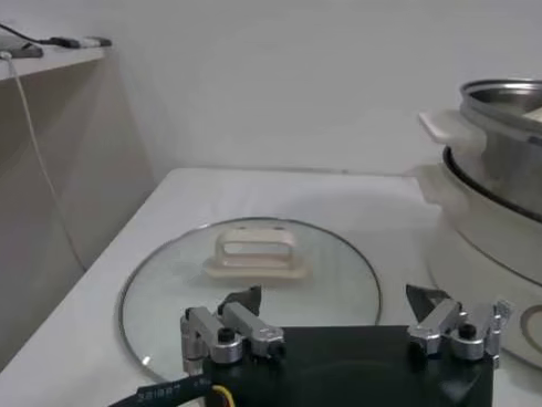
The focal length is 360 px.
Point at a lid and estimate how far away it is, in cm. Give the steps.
Position in the image: (280, 254)
Edge pixels: (119, 322), (362, 254)
Apparent size = √((362 - 119)² + (322 - 254)²) = 252 px
Actual size ≈ 28.4 cm
Distance from the camera = focal length · actual size / apparent size = 360 · 28.4 / 252 = 40.6 cm
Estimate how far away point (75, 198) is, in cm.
73.3
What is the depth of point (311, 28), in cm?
59.8
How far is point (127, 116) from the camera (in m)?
0.663
